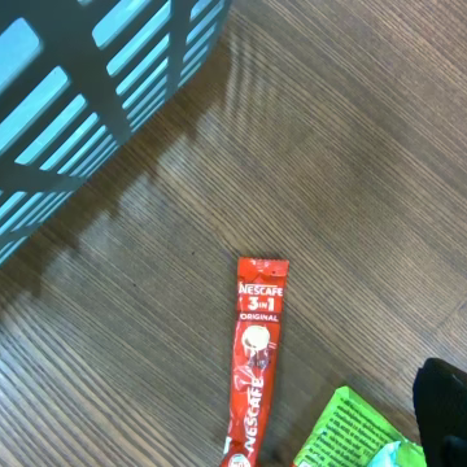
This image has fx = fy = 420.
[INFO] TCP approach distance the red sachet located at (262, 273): 17.4 centimetres
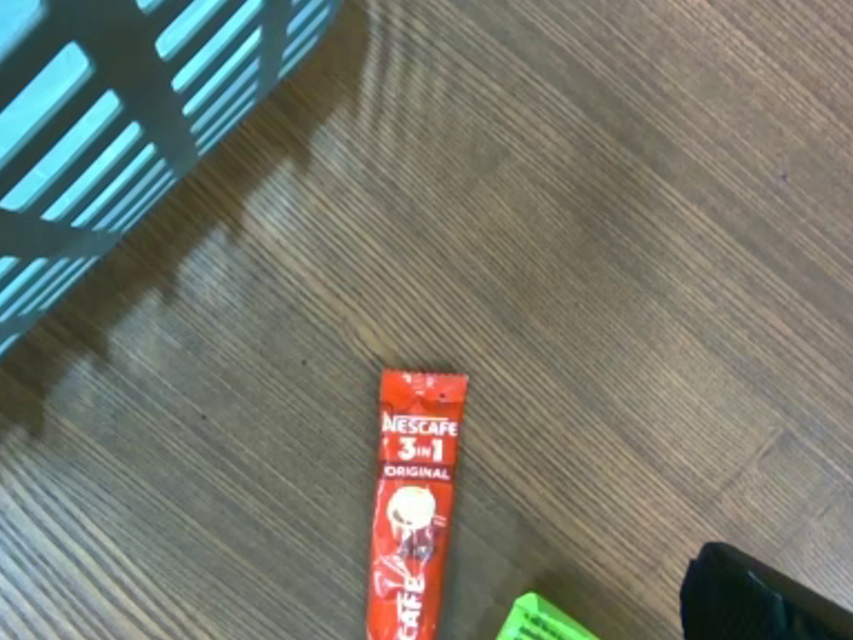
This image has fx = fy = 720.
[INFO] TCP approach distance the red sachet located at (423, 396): 17.4 centimetres
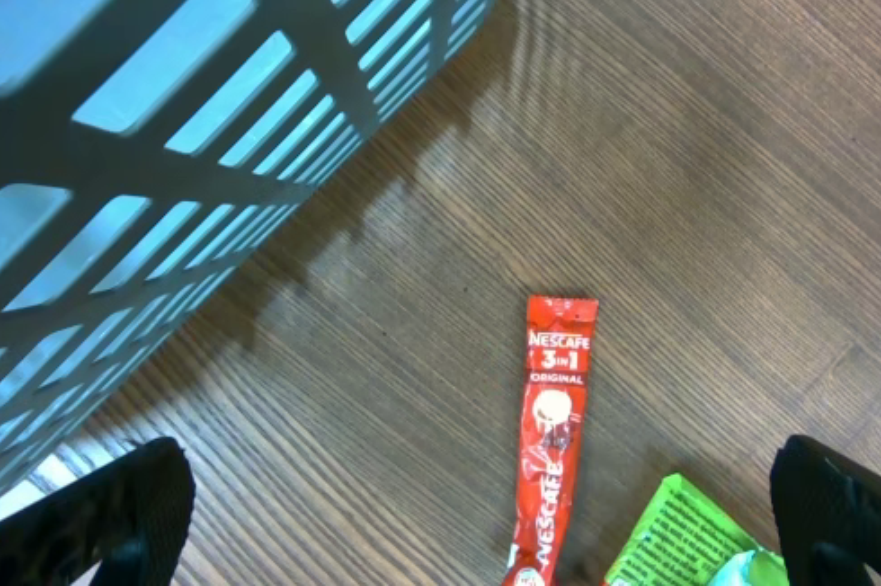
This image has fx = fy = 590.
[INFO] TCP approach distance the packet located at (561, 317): 17.4 centimetres
